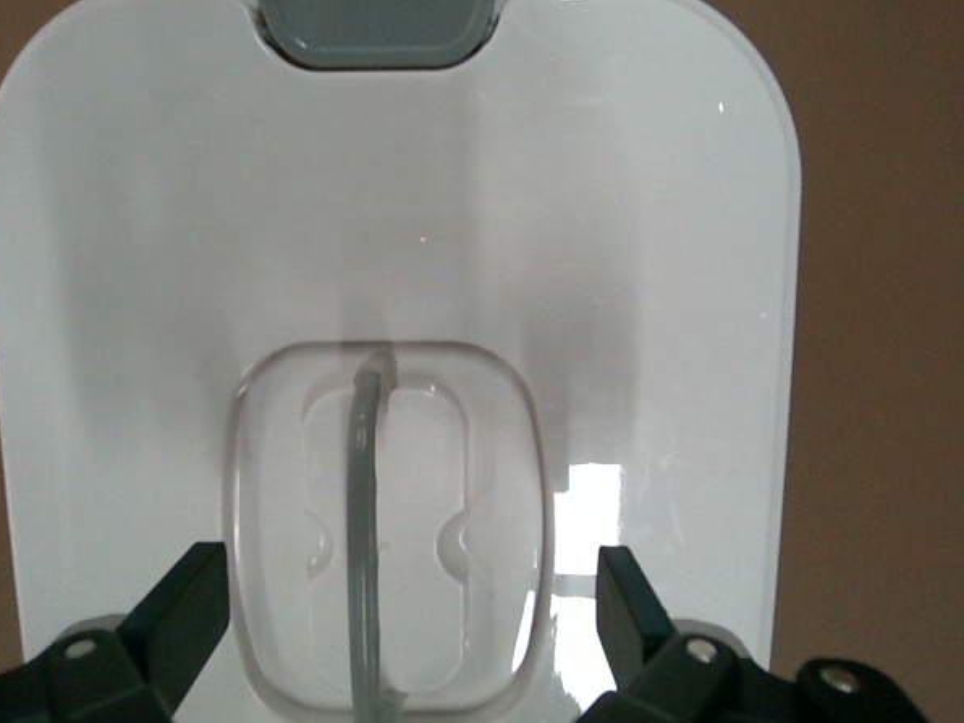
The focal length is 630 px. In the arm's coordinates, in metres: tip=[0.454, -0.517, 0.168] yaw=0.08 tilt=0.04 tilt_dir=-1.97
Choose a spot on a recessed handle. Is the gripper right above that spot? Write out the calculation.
Recessed handle: at (371, 545)
Spot straight below the gripper: (418, 539)
Error right in the image ≈ -0.015 m
Error up in the image ≈ -0.003 m
Image right, in the arm's axes = (cos(yaw), sin(yaw)) = (cos(0.08), sin(0.08)) = (0.997, 0.080)
Image up, in the arm's axes = (-sin(yaw), cos(yaw)) = (-0.080, 0.997)
Move = error right * image right + error up * image up = -0.015 * (0.997, 0.080) + (-0.003) * (-0.080, 0.997) = (-0.015, -0.004) m
New position = tip + move = (0.454, -0.517) + (-0.015, -0.004) = (0.439, -0.521) m
Length of the move = sqrt((-0.015)^2 + (-0.004)^2) = 0.016 m
Lined up (within 0.02 m)? 0.016 < 0.02, so yes
